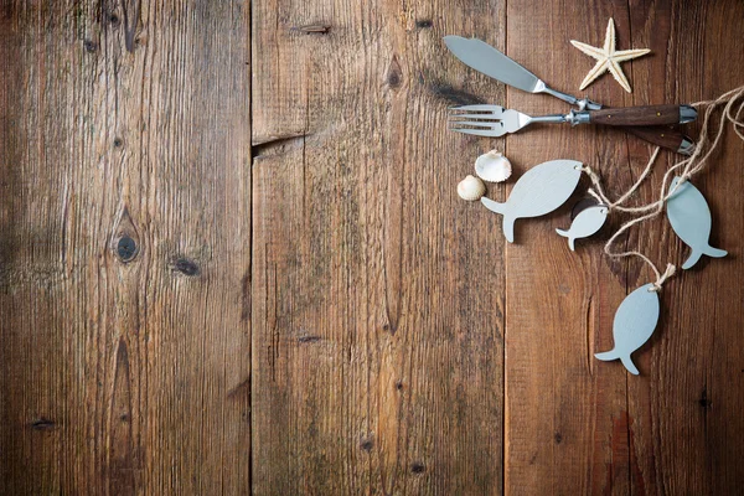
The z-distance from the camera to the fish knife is 579mm.
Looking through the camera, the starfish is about 583mm away.
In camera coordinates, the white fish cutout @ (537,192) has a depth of 579mm.
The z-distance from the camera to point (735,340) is 601mm.
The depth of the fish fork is 581mm.
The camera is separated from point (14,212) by 601mm.
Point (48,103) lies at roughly 601mm from the camera.
